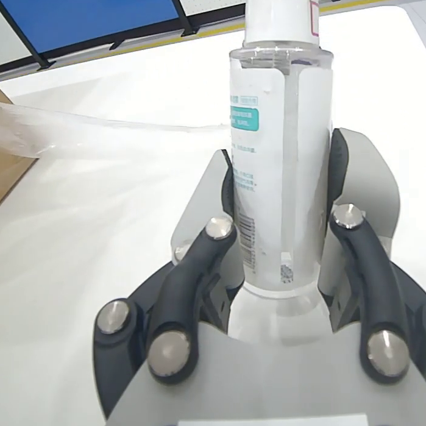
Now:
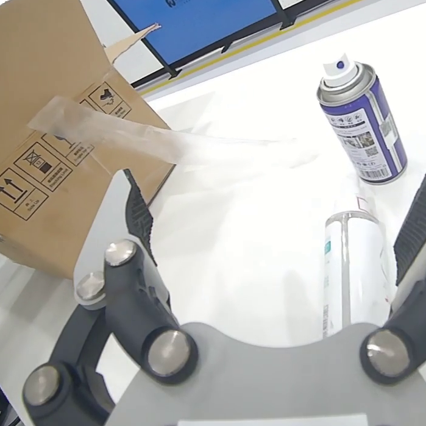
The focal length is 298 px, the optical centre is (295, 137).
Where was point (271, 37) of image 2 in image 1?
[170, 42]
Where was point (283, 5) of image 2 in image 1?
[187, 12]
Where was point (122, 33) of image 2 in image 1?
out of view
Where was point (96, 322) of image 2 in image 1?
on the gripper
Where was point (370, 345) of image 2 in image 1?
on the gripper
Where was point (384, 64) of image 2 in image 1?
hidden
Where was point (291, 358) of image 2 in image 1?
on the gripper
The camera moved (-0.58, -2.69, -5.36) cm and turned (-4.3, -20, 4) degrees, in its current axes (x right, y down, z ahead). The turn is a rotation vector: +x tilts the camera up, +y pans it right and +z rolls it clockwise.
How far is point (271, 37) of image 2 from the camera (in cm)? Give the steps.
Same point in image 1: (170, 42)
Lens distortion: small
With the camera's turn undone = (170, 42) rotated by (4.3, 20, -4) degrees = (272, 31)
Disparity in y = 31 - 37 = -6 px, too small to triangulate
Depth by eye ~ 255.9 cm
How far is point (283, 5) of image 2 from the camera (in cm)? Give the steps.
Same point in image 1: (187, 12)
Lens distortion: small
With the camera's turn undone = (187, 12) rotated by (4.3, 20, -4) degrees = (285, -2)
Disparity in y = -2 - 5 = -7 px, too small to triangulate
Depth by eye ~ 245.1 cm
